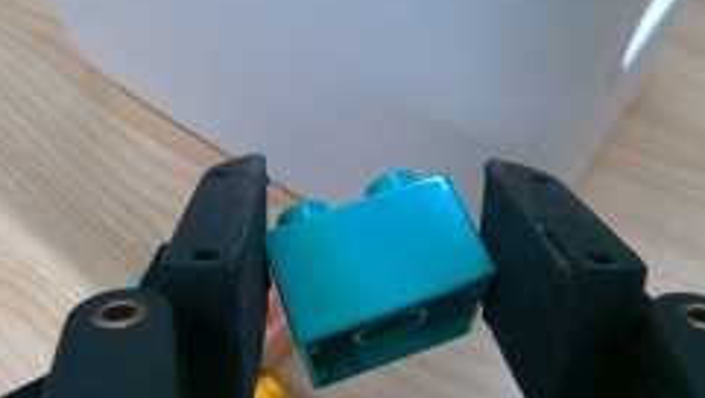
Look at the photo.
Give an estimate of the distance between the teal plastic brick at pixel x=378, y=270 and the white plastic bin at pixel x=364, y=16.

7.4 centimetres

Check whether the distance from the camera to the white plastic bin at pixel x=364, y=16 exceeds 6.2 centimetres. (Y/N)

Y

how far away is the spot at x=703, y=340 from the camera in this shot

6.7 centimetres

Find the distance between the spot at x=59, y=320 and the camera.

24.3 centimetres

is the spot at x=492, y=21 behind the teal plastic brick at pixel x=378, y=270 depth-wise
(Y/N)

Y

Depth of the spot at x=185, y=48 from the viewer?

21.8 centimetres

